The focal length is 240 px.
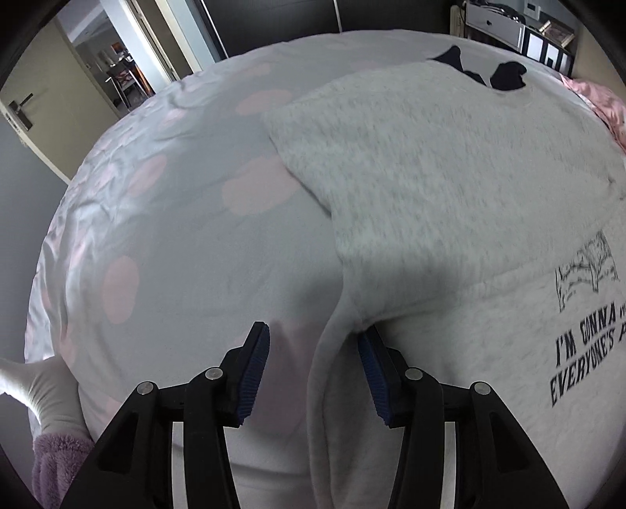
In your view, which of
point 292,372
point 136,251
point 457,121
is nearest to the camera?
point 292,372

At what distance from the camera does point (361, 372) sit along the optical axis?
0.383 feet

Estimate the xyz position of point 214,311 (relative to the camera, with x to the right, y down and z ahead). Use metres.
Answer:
(-0.068, 0.032, 0.155)

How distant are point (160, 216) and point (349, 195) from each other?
0.613ft

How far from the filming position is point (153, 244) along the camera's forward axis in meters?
0.194

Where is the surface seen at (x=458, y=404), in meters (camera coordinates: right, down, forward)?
(0.051, 0.048, 0.063)

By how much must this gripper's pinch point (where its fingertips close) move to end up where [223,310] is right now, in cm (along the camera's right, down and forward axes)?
(-6.0, -0.5, 2.4)

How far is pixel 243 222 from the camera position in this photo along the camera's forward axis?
0.586 feet

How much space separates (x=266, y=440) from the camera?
0.116 m

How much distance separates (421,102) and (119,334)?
0.350 m

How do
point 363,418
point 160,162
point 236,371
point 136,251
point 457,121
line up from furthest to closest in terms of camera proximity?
point 160,162 → point 136,251 → point 457,121 → point 363,418 → point 236,371

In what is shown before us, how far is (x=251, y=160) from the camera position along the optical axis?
20.7 cm

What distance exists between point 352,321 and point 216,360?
0.303 ft

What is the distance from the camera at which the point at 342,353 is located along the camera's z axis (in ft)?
0.398

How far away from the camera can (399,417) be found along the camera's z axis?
6.4cm

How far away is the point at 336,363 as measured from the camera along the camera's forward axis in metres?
0.120

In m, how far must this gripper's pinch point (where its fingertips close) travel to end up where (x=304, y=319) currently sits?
0.012

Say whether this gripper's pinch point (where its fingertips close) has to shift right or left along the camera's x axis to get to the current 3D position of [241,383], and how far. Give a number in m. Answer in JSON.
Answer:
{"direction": "left", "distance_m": 0.025}

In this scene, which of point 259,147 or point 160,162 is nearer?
point 259,147

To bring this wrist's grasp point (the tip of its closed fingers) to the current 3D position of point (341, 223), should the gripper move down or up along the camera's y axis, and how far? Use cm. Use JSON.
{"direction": "up", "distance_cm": 6.0}

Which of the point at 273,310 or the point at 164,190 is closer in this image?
the point at 273,310

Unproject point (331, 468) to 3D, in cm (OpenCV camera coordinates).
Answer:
(1.0, 11.1, 9.8)

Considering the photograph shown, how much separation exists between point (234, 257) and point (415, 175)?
5.47 inches

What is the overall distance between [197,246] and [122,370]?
5.37 inches

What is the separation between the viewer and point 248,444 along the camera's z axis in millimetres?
116

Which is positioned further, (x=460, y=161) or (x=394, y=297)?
(x=460, y=161)

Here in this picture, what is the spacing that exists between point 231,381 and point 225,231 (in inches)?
5.11
